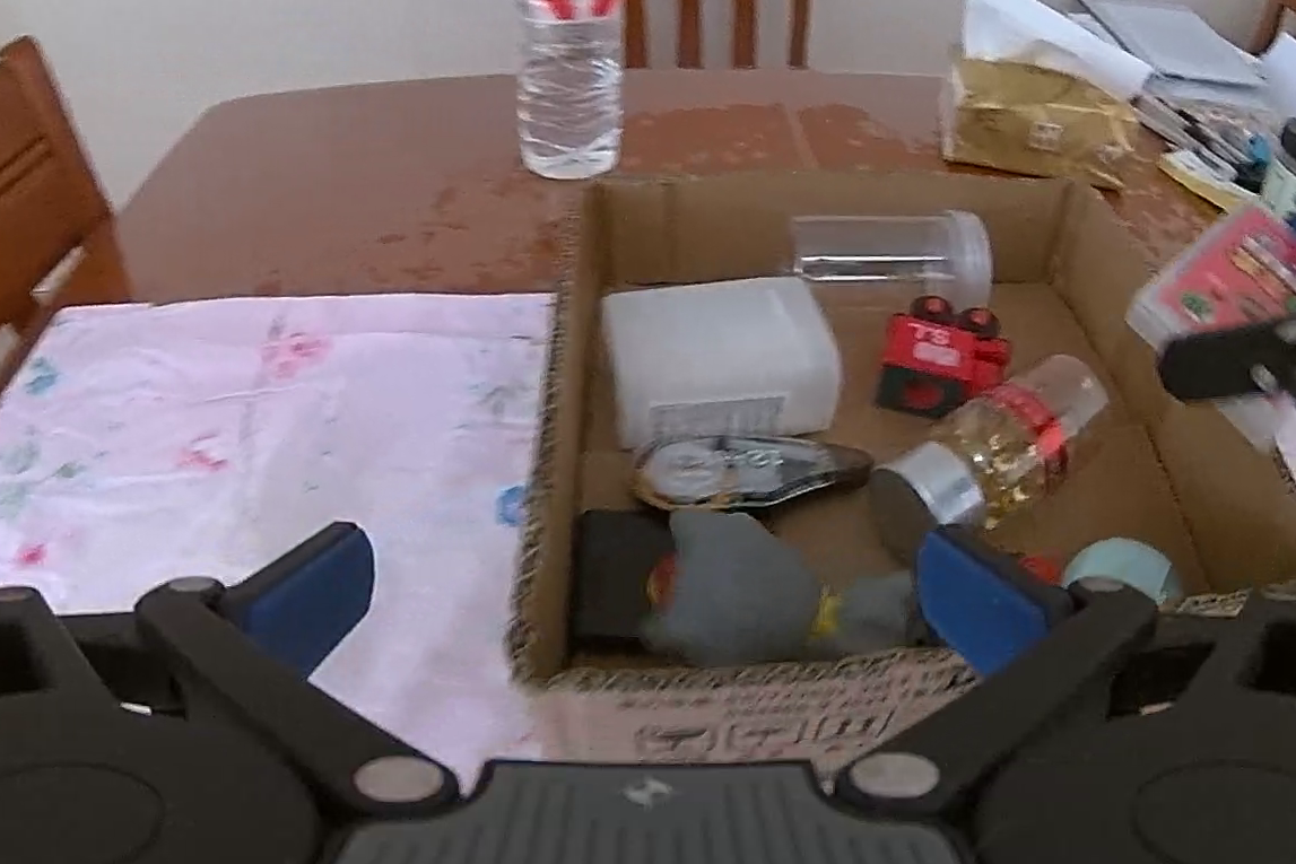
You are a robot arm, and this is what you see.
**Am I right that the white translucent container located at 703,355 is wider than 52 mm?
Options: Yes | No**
Yes

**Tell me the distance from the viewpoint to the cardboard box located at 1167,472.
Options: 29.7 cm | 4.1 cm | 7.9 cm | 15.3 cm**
29.7 cm

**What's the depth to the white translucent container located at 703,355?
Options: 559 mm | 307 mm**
307 mm

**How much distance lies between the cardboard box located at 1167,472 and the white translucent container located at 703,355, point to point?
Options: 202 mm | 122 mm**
202 mm

